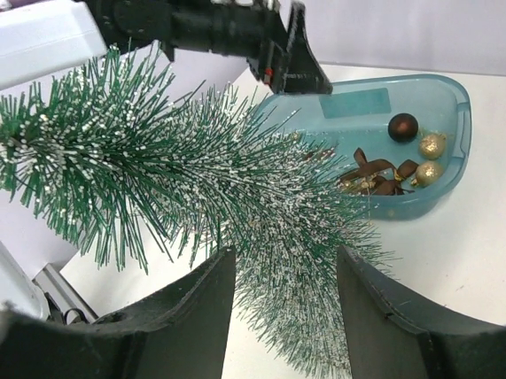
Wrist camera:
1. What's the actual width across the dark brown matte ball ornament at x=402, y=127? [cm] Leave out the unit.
4.6
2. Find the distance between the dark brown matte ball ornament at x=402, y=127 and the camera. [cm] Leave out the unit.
55.7
